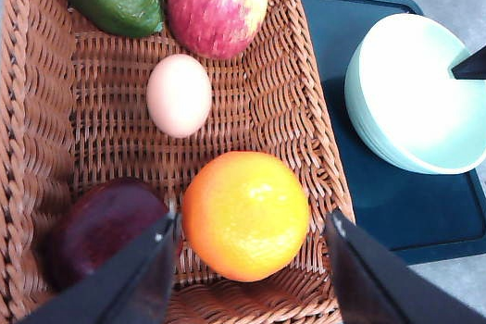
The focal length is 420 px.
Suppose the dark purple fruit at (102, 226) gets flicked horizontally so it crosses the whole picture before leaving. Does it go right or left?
right
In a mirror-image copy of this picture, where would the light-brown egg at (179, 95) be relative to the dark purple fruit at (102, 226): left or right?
left
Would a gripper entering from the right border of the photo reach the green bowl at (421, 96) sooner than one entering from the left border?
yes
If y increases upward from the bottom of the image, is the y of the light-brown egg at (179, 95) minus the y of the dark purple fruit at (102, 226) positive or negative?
positive
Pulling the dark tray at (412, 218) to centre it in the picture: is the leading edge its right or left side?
left
